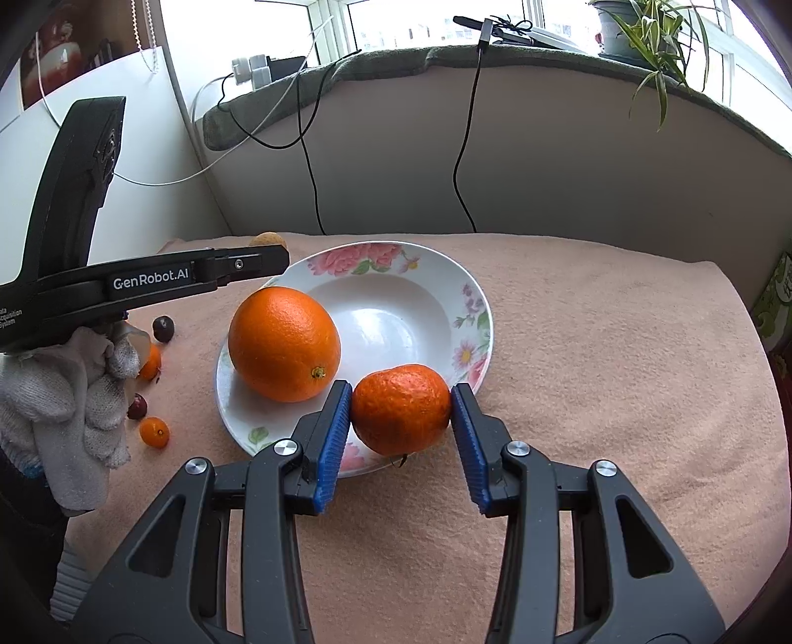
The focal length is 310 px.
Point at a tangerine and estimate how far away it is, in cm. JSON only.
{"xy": [402, 409], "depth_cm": 10.1}
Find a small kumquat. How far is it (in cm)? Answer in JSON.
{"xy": [153, 432], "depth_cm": 15.8}
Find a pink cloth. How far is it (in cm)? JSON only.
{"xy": [619, 372], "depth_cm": 15.9}
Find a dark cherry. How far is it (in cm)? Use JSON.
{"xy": [162, 328], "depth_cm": 24.4}
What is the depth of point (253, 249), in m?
0.144
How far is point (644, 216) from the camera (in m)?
0.320
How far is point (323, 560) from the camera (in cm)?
11.1
